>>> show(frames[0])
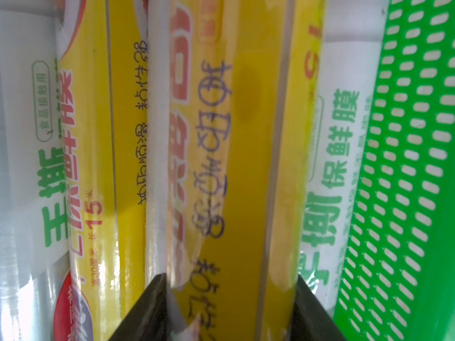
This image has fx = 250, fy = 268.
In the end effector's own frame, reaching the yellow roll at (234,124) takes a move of 0.2 cm right, 6.6 cm up and 0.9 cm back.
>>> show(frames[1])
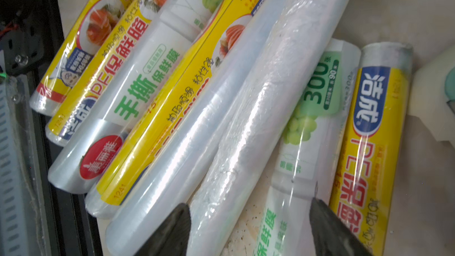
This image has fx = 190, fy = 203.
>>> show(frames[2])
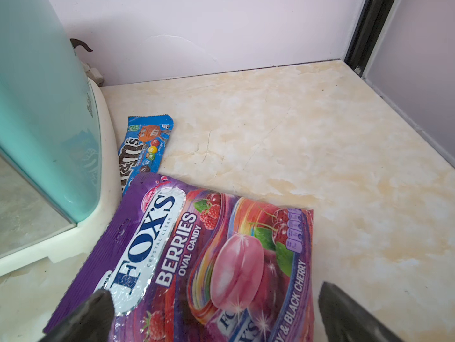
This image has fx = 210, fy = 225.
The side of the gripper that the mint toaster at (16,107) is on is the left.
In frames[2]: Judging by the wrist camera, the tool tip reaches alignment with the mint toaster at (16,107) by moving up.
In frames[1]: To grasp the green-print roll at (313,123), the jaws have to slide right.
